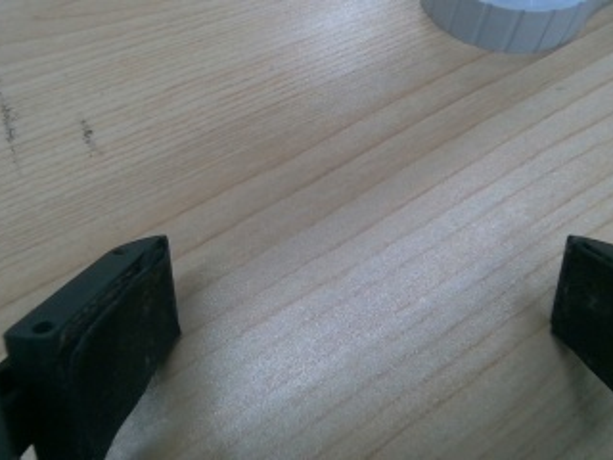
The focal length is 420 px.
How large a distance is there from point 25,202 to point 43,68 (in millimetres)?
53

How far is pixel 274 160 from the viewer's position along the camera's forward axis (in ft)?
0.388

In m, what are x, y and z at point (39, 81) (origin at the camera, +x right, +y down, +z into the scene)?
(-0.086, -0.048, 0.135)

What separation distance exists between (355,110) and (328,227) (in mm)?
41

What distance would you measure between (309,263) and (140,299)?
0.043m

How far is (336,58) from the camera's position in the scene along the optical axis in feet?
0.446

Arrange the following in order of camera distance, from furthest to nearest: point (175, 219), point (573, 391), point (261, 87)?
point (261, 87) > point (175, 219) > point (573, 391)

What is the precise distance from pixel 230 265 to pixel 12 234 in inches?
2.33

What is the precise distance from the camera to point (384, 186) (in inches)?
4.44

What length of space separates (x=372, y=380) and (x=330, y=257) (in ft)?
0.100

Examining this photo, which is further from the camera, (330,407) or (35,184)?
(35,184)

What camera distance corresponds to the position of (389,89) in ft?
0.424

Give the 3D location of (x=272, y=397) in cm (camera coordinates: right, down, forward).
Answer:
(-0.7, 3.6, 8.9)

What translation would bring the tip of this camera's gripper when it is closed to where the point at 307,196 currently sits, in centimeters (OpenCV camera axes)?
(-1.3, -1.6, 0.0)

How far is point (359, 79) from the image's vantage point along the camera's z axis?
13.2 cm

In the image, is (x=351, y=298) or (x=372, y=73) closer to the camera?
(x=351, y=298)

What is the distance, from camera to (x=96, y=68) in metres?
0.137

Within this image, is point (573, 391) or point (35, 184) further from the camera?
point (35, 184)

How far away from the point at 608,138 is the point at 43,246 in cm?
15.9

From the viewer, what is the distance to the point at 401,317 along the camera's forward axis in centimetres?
9.6

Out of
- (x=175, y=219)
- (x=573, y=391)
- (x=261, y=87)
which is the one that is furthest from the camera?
(x=261, y=87)

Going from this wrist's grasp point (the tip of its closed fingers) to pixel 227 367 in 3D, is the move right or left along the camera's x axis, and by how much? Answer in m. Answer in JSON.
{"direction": "left", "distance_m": 0.031}

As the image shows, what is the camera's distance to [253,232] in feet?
0.353

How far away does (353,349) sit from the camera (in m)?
0.093

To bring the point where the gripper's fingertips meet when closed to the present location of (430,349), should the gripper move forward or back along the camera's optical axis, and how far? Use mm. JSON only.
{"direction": "back", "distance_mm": 19}

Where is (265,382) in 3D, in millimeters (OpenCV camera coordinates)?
(-9, 33, 91)

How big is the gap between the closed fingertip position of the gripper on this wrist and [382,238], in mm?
10
